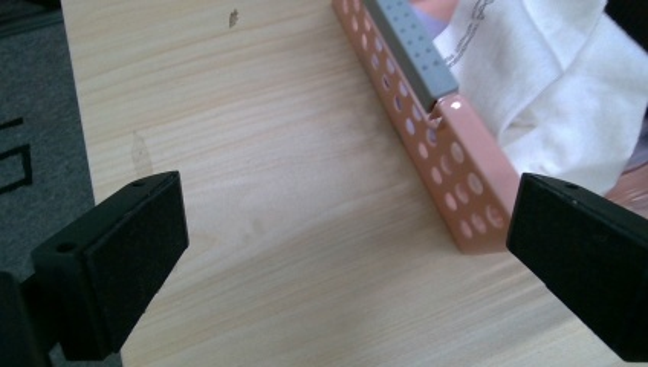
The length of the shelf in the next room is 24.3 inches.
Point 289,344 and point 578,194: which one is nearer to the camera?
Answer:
Point 578,194
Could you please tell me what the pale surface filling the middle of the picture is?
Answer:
A light wooden tabletop
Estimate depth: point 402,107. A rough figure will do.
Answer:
18 cm
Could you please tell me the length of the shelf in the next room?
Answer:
24.3 inches
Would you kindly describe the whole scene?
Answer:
A gripper's view looks down on a pale wood-grain surface with a dark grey floor visible to the left. At the upper right is a pinkish basket with round holes and a grey piece on its rim, holding white fabric. Black gripper fingers reach in from both sides.
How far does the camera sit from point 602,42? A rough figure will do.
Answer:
18 cm
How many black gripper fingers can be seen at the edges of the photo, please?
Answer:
There are two black gripper fingers.
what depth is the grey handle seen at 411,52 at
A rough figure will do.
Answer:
12 cm
